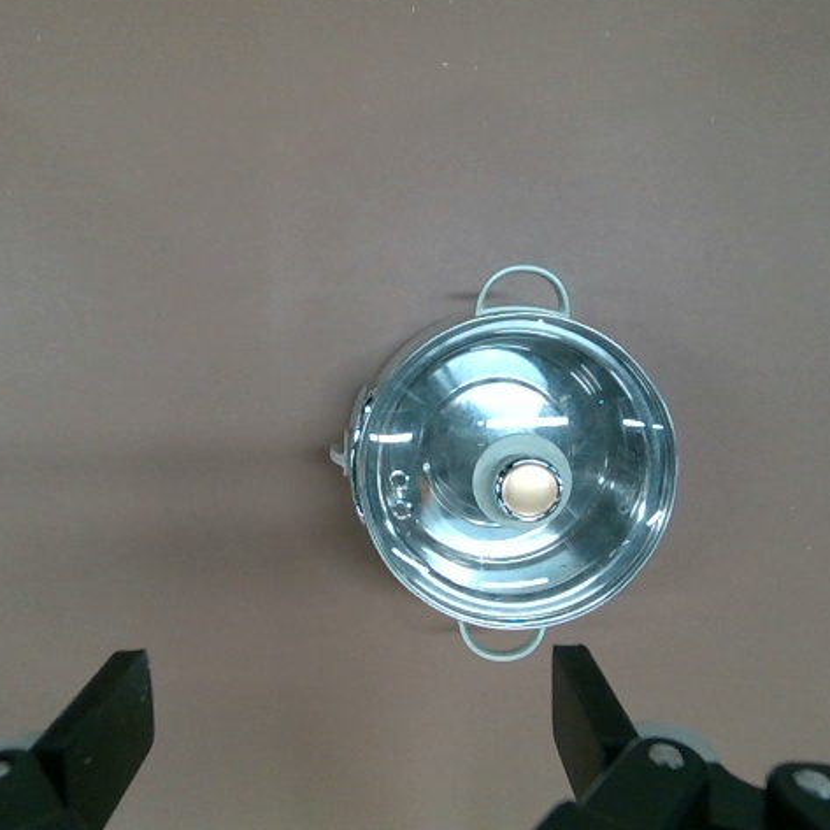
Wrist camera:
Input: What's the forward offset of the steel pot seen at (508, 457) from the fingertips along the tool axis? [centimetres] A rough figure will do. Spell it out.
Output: thirty-one centimetres
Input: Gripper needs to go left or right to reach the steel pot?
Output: right
